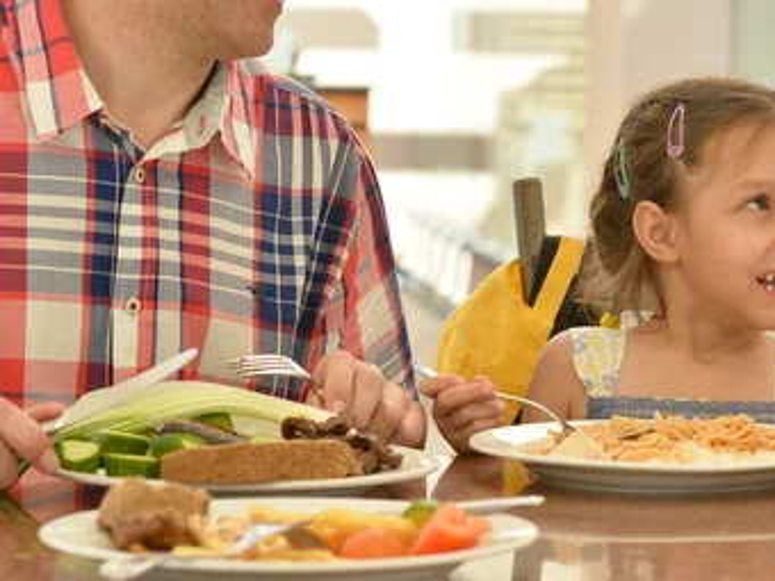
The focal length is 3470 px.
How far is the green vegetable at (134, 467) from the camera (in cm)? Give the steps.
Opposite edges: (102, 465), (159, 466)
Actual size ≈ 3.6 cm
Apparent size = √((159 − 102)² + (466 − 465)²) = 57 px
Distance = focal length × actual size / apparent size = 3470 × 3.6 / 57 = 219.2 cm
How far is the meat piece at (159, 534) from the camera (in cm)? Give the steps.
Opposite edges: (108, 531), (198, 531)
Actual size ≈ 4.8 cm
Apparent size = 198 − 108 = 90 px
Distance = focal length × actual size / apparent size = 3470 × 4.8 / 90 = 185.1 cm
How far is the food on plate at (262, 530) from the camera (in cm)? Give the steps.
Opposite edges: (97, 513), (479, 542)
Actual size ≈ 20.8 cm
Apparent size = √((479 − 97)² + (542 − 513)²) = 383 px
Distance = focal length × actual size / apparent size = 3470 × 20.8 / 383 = 188.4 cm
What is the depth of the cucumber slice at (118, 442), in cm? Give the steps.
Opposite edges: (93, 440), (149, 443)
Actual size ≈ 3.5 cm
Apparent size = √((149 − 93)² + (443 − 440)²) = 56 px
Distance = focal length × actual size / apparent size = 3470 × 3.5 / 56 = 216.9 cm
